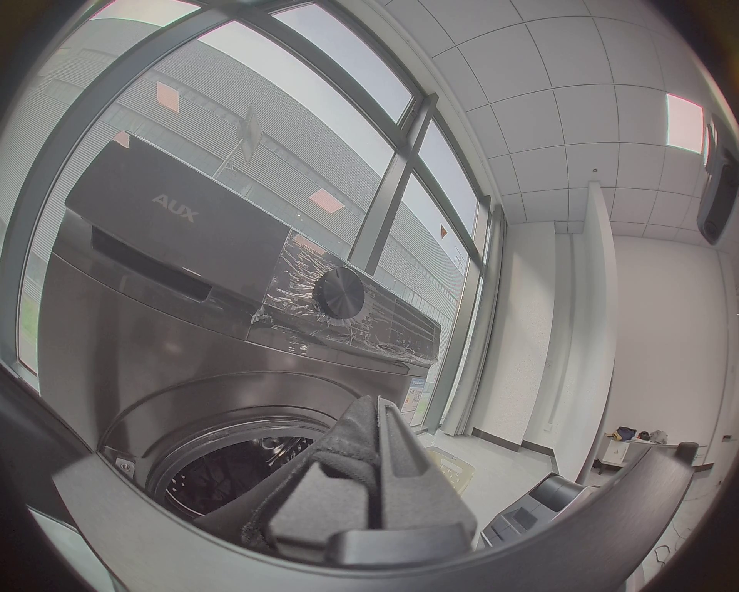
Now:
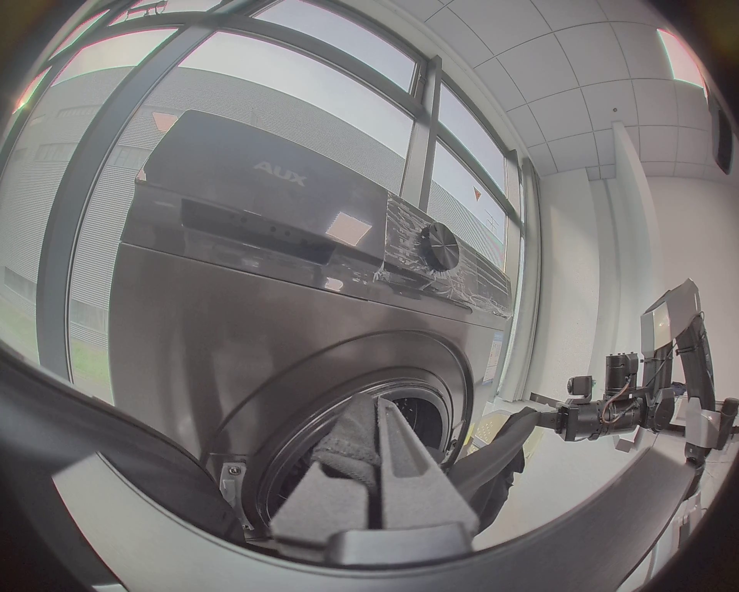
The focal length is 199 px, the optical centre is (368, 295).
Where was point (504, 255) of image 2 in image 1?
[461, 292]
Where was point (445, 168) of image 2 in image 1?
[418, 200]
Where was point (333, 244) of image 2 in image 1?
[210, 283]
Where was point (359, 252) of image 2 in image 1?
[236, 293]
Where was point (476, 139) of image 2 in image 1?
[453, 179]
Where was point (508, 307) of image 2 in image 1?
[432, 355]
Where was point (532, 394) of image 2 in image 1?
[475, 430]
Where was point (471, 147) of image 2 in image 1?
[446, 186]
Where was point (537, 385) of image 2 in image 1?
[480, 421]
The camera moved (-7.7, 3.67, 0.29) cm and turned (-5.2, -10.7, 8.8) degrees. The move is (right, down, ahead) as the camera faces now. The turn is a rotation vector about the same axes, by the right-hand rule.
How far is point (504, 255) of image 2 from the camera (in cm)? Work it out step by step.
Same point in image 1: (461, 292)
Lens distortion: too large to triangulate
Depth ≈ 186.0 cm
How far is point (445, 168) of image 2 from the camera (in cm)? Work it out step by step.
Same point in image 1: (418, 200)
Lens distortion: too large to triangulate
Depth ≈ 124.1 cm
